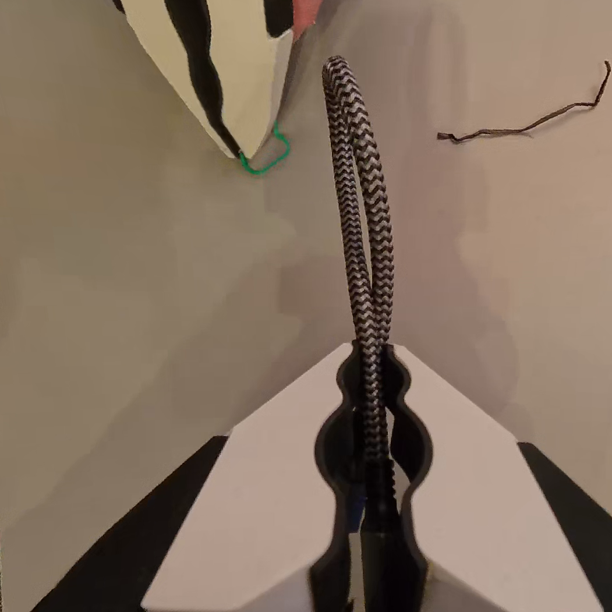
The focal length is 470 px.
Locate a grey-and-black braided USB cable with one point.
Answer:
[358,175]

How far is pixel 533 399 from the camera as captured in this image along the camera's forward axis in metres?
0.17

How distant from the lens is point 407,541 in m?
0.07

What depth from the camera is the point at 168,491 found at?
3.22 inches

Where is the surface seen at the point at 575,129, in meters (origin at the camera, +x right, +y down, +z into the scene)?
(0.115, -0.071, 0.199)

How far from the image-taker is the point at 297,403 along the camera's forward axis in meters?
0.10

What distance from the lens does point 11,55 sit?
0.28 metres

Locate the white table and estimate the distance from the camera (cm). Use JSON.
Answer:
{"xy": [597, 381], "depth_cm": 16.5}

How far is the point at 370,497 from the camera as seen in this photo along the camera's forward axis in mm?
117

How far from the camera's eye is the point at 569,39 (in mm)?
212

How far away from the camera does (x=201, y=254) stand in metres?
0.22

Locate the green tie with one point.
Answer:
[287, 147]

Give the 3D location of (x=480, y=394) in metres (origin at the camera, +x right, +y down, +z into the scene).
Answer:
(0.071, 0.036, 0.174)
